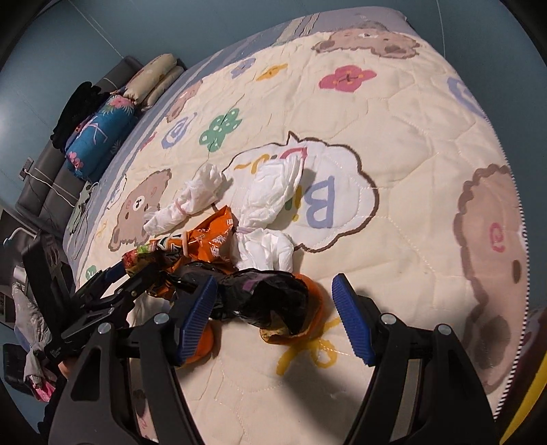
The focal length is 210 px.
Do you think the black plastic bag located at <267, 298> or point <197, 298> is closer to the camera?
point <197, 298>
Tell me how far into the scene point <381, 246> sits, measured from the camera. I need it in cm.
14.1
please estimate depth for point <271, 316>
I need it in cm.
12.4
Compare the depth of point <371, 225> and point <222, 104>. Which is farther?
point <222, 104>
Estimate the camera's range to point <333, 290>. I need it in cm.
11.8
Guess how far point <355, 286> is from the lens. I need it in cm.
13.9
